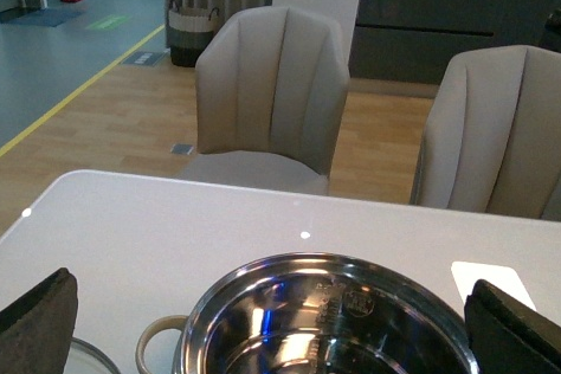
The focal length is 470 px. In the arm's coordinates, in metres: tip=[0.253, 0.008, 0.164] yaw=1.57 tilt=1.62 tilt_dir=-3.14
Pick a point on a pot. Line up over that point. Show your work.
Pot: at (317, 360)
Where the gripper would land: below the image
Gap right in the image: about 0.087 m
Gap up in the image: about 0.246 m
Image right, in the arm's axes = (cos(yaw), sin(yaw)) = (cos(1.57), sin(1.57)) = (0.001, 1.000)
Image up, in the arm's axes = (-sin(yaw), cos(yaw)) = (-1.000, 0.001)
Move = gap right * image right + gap up * image up = 0.087 * (0.001, 1.000) + 0.246 * (-1.000, 0.001) = (-0.246, 0.087) m
Target = tip + move = (0.253, 0.008) + (-0.246, 0.087) = (0.007, 0.095) m
Length of the move = sqrt((-0.246)^2 + 0.087^2) = 0.261 m
Lined up before the move (within 0.02 m)? 0.261 >= 0.02, so no
